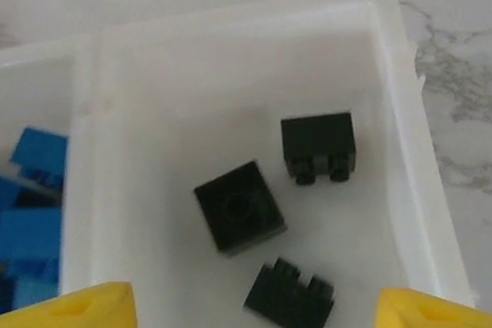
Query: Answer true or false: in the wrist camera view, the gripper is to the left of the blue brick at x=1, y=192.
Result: false
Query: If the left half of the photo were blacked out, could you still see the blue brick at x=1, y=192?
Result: no
